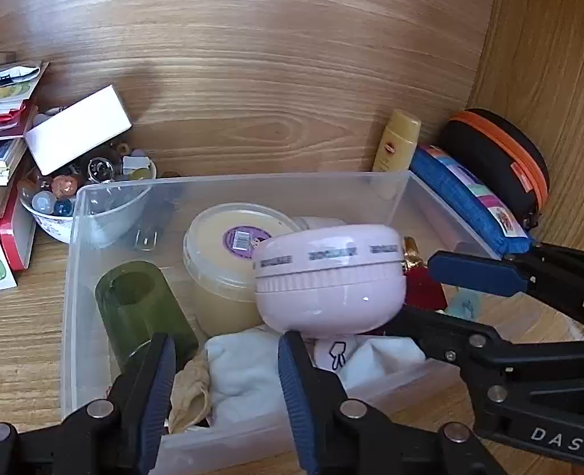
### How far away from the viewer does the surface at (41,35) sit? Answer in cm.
Around 19.0 cm

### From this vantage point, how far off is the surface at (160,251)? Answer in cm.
Around 24.1 cm

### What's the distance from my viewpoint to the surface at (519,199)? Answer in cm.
Around 32.3 cm

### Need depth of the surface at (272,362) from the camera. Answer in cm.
Around 13.5 cm

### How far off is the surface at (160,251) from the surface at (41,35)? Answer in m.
Around 0.205 m

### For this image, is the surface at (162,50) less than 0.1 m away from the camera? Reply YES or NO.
NO

